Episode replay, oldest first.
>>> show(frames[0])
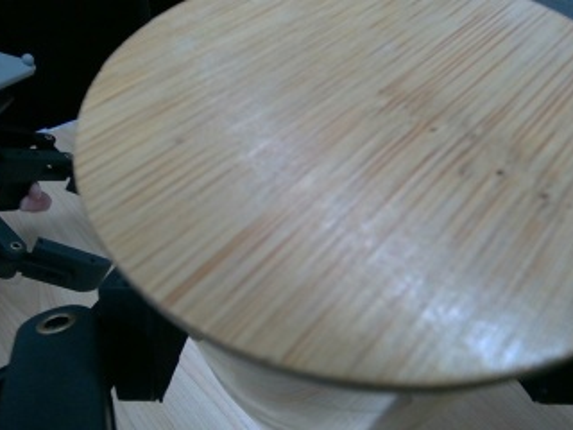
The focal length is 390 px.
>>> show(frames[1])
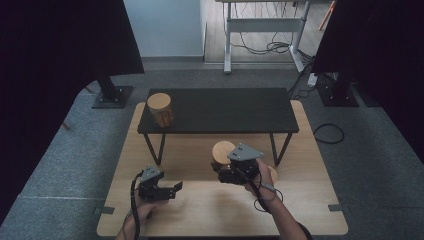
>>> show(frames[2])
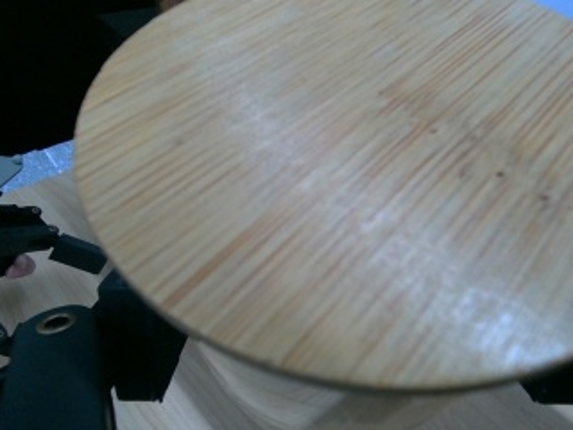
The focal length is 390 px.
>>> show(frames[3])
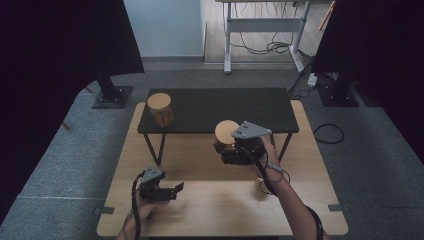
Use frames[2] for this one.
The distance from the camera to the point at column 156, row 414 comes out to 288 millimetres.
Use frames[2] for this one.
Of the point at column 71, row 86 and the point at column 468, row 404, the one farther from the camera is the point at column 71, row 86.
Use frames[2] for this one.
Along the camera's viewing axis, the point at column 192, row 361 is 320 millimetres out.
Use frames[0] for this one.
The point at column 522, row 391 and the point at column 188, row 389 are 218 millimetres apart.
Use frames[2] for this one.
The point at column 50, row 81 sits 989 millimetres from the camera.
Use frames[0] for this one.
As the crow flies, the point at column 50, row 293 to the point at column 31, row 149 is 107 millimetres.
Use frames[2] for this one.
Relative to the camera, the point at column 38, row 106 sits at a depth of 990 millimetres.
